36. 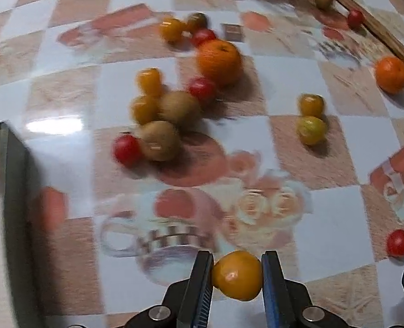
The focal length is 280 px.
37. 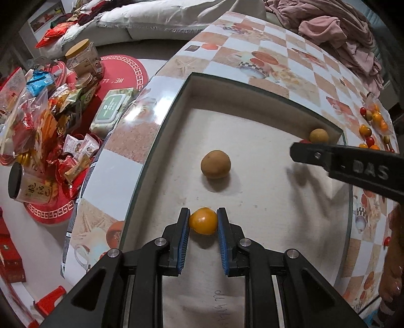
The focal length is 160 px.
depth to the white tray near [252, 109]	16.8 centimetres
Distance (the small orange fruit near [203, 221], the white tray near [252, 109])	14.0 centimetres
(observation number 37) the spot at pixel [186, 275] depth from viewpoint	11.4 centimetres
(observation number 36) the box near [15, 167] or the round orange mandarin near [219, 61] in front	The box
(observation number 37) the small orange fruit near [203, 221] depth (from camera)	10.5 centimetres
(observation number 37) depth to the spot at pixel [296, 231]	12.9 centimetres
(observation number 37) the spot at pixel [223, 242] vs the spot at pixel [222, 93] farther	The spot at pixel [222, 93]
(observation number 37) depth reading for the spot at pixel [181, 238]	8.1 centimetres
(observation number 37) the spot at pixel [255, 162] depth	15.0 centimetres
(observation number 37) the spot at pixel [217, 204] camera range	13.5 centimetres
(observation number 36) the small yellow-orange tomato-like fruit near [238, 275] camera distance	10.0 centimetres
